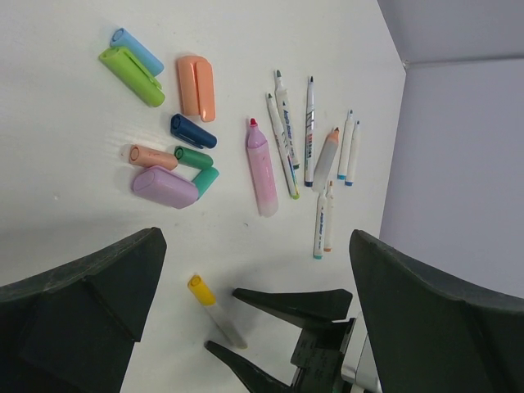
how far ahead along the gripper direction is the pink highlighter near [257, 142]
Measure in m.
0.146 metres

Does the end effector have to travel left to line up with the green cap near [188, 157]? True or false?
True

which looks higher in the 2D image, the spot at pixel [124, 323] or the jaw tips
The jaw tips

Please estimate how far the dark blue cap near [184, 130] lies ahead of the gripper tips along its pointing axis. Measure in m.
0.096 metres

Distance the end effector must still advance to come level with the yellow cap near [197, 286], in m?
0.028 metres

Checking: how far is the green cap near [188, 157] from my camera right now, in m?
0.232 metres

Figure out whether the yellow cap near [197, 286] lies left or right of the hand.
Left

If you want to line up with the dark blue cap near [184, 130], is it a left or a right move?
Left

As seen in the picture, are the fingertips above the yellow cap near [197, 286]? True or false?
True

